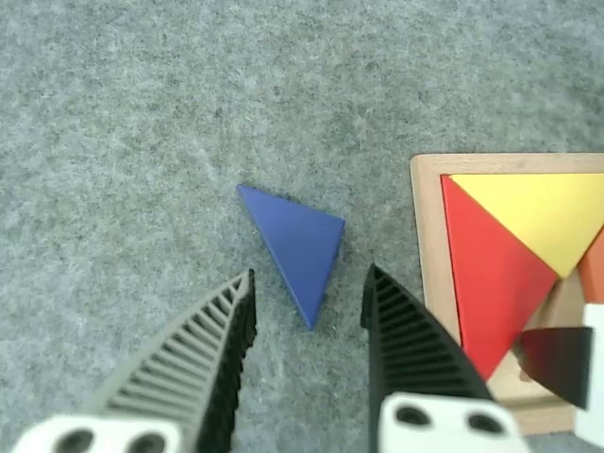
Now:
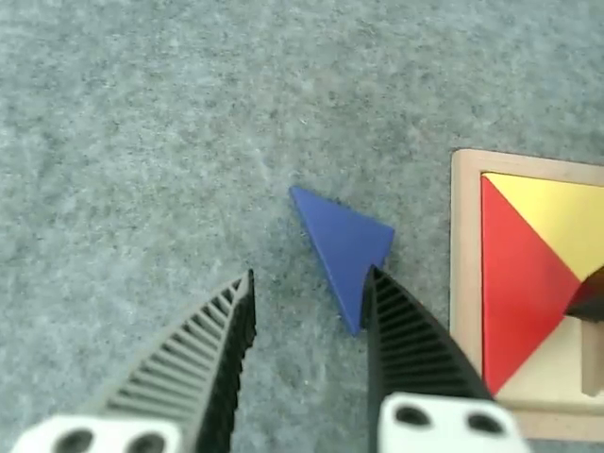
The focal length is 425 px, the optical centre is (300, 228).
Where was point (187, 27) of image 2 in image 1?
[125, 31]
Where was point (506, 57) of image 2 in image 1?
[449, 41]
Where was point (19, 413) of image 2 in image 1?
out of view
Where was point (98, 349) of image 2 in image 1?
[50, 364]
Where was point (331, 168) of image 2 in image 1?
[279, 163]
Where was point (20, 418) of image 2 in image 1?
out of view
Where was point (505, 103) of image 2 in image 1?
[451, 87]
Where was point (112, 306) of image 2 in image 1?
[62, 318]
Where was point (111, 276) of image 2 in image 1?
[59, 289]
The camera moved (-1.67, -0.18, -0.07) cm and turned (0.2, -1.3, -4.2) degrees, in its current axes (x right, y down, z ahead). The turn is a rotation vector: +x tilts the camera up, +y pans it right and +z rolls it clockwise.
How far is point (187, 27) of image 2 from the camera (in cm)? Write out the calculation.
In image 1: (125, 31)
Lens distortion: small
Corrected for the turn = (125, 31) rotated by (-0.2, 1.3, 4.2) degrees = (151, 23)
Parallax in x = 151 - 187 = -36 px
Pixels from centre = 151 - 300 = -149 px
Depth = (focal length * move right - pixels from centre * move ahead) / parallax = (425 * (-1.67) - (-149) * (-0.07)) / (-36) = (-709.75 - 10.43) / (-36) = -720.18 / (-36) = 20.0 cm
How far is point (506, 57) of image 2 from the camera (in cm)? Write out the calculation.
In image 1: (449, 41)
Lens distortion: small
Corrected for the turn = (449, 41) rotated by (-0.2, 1.3, 4.2) degrees = (473, 53)
Parallax in x = 473 - 506 = -33 px
Pixels from centre = 473 - 300 = 173 px
Depth = (focal length * move right - pixels from centre * move ahead) / parallax = (425 * (-1.67) - 173 * (-0.07)) / (-33) = (-709.75 - (-12.11)) / (-33) = -697.64 / (-33) = 21.1 cm
